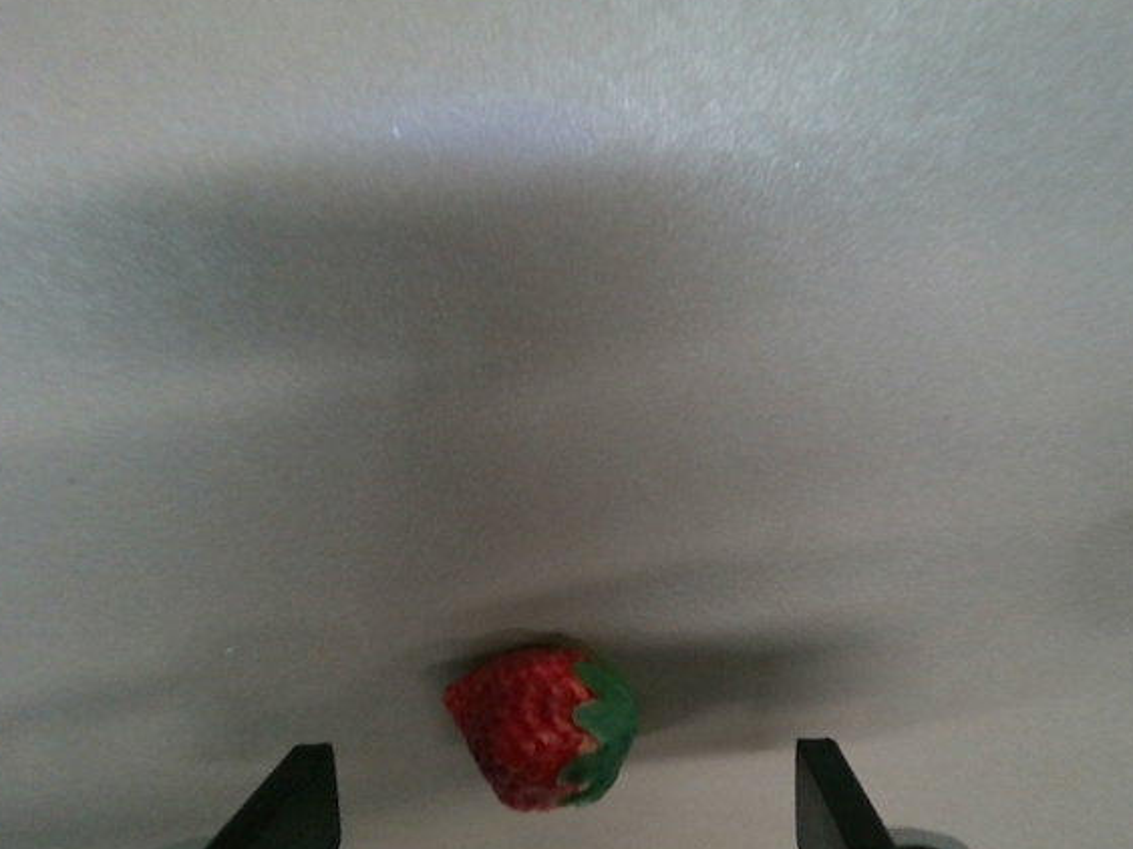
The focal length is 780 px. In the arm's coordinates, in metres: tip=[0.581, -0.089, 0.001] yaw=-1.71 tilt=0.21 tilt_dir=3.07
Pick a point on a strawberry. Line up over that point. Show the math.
Strawberry: at (544, 715)
Going straight down, the gripper lands at: (567, 755)
Error right in the image ≈ -0.004 m
Error up in the image ≈ 0.015 m
Image right, in the arm's axes = (cos(yaw), sin(yaw)) = (cos(-1.71), sin(-1.71)) = (-0.139, -0.990)
Image up, in the arm's axes = (-sin(yaw), cos(yaw)) = (0.990, -0.139)
Move = error right · image right + error up · image up = -0.004 · (-0.139, -0.990) + 0.015 · (0.990, -0.139) = (0.015, 0.002) m
New position = tip + move = (0.581, -0.089) + (0.015, 0.002) = (0.596, -0.087) m
Distance to move = √(0.015² + 0.002²) = 0.015 m
Lined up before the move (within 0.02 m)? 0.015 < 0.02, so yes
